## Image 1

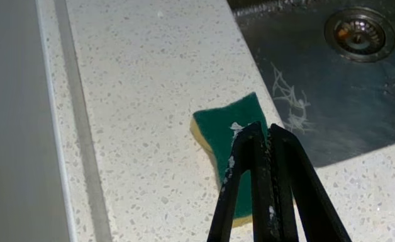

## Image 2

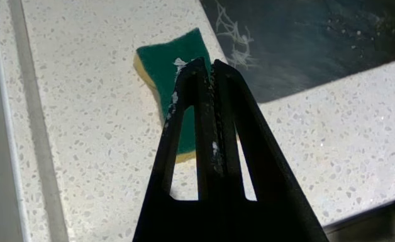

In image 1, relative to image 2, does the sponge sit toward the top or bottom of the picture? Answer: bottom
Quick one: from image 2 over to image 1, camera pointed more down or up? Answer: up
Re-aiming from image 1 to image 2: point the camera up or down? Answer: down
